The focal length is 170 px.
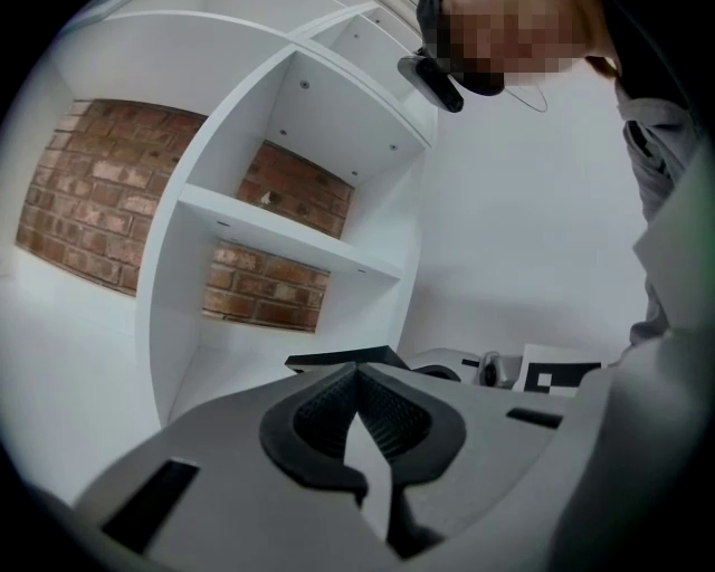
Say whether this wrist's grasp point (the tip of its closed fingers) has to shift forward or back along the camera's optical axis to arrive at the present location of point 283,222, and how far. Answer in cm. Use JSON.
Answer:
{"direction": "forward", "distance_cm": 2.4}

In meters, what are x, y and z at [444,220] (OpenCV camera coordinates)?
(0.321, -0.233, 0.552)

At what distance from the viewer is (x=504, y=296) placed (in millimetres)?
361

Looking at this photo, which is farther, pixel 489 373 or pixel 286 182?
pixel 286 182

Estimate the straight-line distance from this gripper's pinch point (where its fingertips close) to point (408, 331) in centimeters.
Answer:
51.2

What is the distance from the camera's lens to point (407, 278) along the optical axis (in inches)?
9.11

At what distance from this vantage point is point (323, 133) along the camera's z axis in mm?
251

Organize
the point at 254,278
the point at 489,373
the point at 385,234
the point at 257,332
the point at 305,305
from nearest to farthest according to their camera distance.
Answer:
the point at 489,373
the point at 385,234
the point at 257,332
the point at 254,278
the point at 305,305

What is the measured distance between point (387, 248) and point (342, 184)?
1.162ft

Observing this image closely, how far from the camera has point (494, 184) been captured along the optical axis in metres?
0.41

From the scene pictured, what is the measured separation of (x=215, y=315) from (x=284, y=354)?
20.0cm

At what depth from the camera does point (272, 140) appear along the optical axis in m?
0.28

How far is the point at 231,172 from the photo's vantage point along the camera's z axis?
0.622ft

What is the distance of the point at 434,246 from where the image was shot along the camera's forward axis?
0.57 metres

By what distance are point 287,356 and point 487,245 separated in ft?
2.05

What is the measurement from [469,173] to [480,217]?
0.20m

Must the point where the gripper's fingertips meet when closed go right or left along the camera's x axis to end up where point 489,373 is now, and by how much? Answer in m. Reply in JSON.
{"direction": "right", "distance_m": 0.099}

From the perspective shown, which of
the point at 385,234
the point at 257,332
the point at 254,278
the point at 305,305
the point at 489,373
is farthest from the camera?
the point at 305,305

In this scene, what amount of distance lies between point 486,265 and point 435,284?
0.569 ft

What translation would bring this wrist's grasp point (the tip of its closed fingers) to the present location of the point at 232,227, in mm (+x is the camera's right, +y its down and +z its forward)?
(-139, -114, 41)

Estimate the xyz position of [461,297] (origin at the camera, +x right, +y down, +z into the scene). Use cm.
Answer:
(31.6, 4.0, 45.5)

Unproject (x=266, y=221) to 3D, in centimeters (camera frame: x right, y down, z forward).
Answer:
(-7.5, -5.2, 12.6)

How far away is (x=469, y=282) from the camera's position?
17.51 inches

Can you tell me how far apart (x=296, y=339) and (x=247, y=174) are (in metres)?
0.43

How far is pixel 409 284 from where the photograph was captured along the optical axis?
0.23 meters

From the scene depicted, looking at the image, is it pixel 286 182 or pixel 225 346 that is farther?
pixel 286 182

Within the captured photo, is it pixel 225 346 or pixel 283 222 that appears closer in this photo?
pixel 283 222
